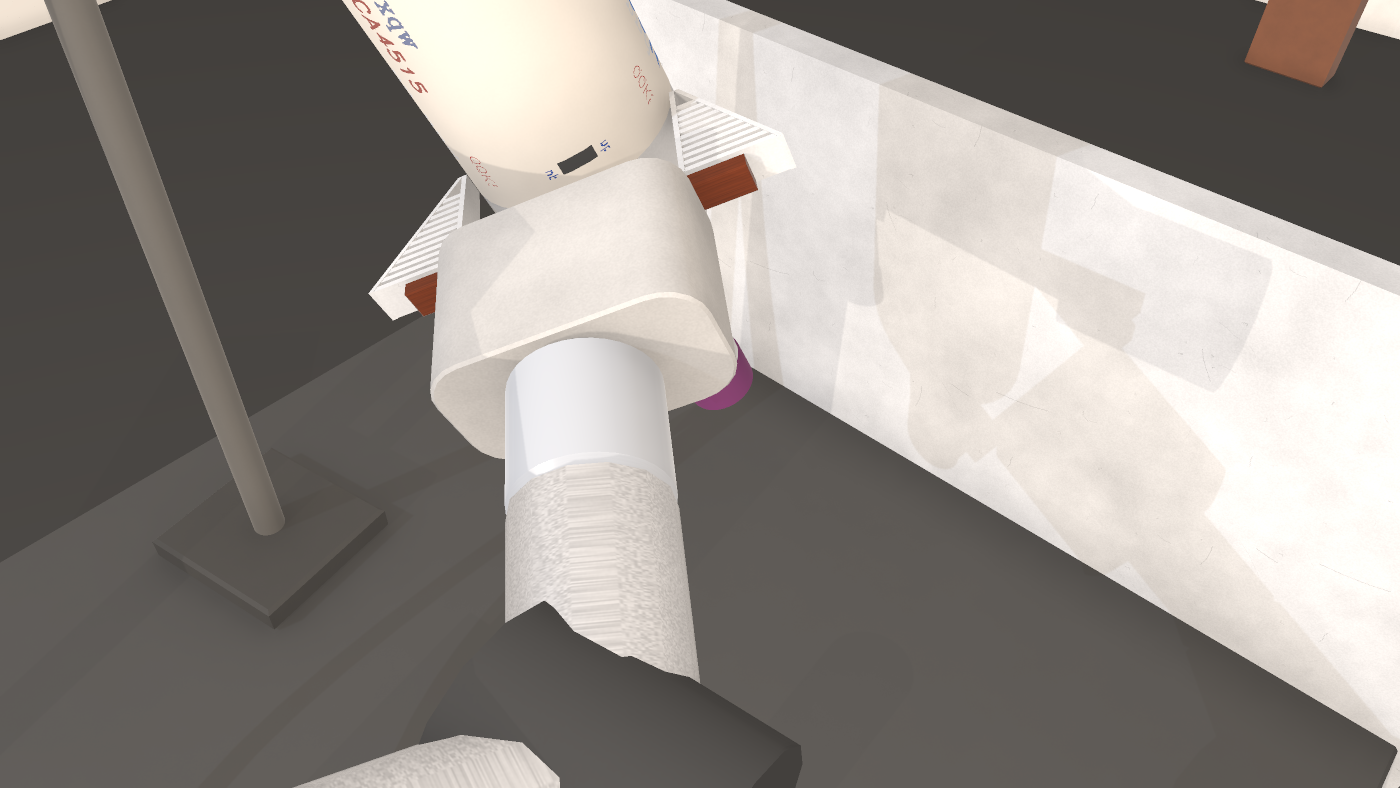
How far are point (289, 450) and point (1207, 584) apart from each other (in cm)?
49.9

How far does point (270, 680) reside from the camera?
52.3 centimetres

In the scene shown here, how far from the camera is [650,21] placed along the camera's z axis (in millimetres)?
595

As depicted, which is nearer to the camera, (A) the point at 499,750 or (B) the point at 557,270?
(A) the point at 499,750

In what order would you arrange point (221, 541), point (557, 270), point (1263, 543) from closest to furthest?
point (557, 270) → point (1263, 543) → point (221, 541)

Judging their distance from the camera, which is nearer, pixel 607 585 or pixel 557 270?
pixel 607 585

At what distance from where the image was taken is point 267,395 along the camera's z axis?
1.611 m

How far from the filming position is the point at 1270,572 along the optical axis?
510mm

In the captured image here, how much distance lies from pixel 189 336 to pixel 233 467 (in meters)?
0.084

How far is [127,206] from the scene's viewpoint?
0.430m

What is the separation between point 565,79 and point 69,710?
1.294ft

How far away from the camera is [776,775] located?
0.712 feet

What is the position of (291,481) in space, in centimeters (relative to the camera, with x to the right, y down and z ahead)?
(-22.2, 4.7, 59.4)

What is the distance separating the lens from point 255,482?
541 millimetres

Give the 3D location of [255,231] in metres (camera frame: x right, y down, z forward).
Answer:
(-0.774, -0.283, 1.906)

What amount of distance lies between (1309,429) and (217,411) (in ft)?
1.576

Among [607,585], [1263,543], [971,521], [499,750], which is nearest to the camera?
[499,750]

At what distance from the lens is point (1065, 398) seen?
0.538 m

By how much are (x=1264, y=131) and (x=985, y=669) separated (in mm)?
2102

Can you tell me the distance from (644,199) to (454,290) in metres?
0.060

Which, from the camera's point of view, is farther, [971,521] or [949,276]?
[971,521]

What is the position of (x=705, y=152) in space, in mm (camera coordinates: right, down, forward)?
(2, -74, 336)

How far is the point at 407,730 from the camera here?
50.6 cm
